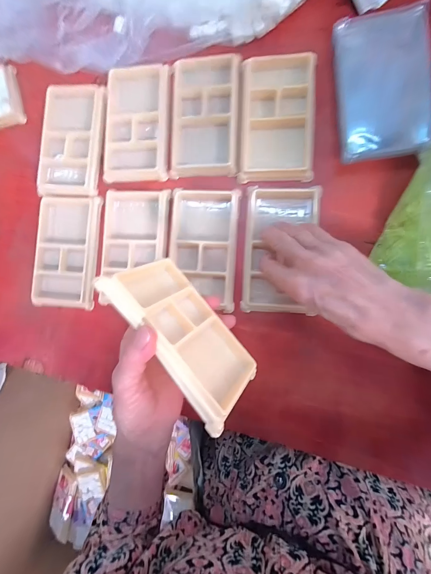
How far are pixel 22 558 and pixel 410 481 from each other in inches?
32.46

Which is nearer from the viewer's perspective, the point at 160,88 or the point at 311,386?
the point at 311,386

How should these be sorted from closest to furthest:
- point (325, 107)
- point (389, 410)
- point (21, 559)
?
point (389, 410) < point (325, 107) < point (21, 559)

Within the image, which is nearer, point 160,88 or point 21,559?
point 160,88

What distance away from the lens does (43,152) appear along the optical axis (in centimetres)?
33.5

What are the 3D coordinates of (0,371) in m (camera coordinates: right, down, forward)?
(-0.352, 0.139, 0.434)

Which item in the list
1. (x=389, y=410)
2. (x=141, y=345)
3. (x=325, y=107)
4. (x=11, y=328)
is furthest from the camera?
(x=11, y=328)

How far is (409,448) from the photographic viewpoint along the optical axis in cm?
26.6

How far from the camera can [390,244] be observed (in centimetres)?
25.2

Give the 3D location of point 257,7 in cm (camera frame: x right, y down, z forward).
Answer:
(4.5, -29.9, 28.3)

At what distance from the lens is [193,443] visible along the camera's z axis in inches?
14.12

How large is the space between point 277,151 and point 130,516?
1.316ft

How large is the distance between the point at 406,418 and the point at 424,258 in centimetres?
16.1

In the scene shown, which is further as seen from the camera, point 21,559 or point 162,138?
point 21,559

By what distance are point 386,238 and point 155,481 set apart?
32.5 centimetres

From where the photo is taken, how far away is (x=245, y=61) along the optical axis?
0.984 feet

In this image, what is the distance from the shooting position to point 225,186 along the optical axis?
308 millimetres

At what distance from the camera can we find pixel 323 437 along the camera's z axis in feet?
0.91

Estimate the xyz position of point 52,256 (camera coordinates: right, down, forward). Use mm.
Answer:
(-211, -40, 345)

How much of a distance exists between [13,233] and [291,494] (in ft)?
1.50

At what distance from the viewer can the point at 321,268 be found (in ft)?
0.68

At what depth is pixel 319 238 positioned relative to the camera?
0.779 ft

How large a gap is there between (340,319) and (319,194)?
146 millimetres
